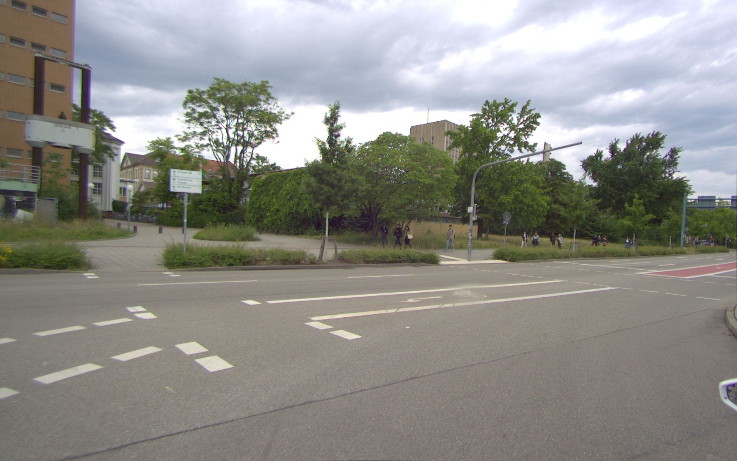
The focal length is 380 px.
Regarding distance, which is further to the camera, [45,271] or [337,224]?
[337,224]

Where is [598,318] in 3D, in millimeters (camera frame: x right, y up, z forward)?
(4397, -1589, 7315)

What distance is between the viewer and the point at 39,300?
24.2ft

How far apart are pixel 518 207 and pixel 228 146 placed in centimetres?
3289

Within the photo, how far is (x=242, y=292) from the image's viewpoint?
353 inches

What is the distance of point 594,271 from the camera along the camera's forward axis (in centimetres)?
1767

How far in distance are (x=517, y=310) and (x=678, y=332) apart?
262 cm

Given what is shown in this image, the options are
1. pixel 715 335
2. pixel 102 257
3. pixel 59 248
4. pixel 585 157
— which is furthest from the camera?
pixel 585 157

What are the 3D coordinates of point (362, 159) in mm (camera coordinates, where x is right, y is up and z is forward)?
(-636, 4914, 26143)

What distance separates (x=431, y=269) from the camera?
1622cm

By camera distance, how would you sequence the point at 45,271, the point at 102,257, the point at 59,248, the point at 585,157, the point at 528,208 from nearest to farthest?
the point at 45,271 < the point at 59,248 < the point at 102,257 < the point at 528,208 < the point at 585,157

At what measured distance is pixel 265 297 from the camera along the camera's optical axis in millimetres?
8301

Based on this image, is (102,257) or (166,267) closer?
(166,267)

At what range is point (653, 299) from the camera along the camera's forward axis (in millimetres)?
10096

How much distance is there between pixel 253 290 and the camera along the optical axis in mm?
9388

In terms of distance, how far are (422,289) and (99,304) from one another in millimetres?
7423

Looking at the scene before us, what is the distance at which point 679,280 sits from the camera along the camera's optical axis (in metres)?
15.1

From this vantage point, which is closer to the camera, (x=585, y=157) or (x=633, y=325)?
(x=633, y=325)

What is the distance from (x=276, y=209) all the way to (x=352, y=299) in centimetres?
2875

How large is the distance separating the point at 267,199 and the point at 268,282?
27587 mm

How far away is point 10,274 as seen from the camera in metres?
10.5

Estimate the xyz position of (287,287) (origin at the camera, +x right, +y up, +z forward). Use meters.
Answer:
(-2.21, -1.38, 9.94)

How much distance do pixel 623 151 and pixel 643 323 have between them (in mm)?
66404
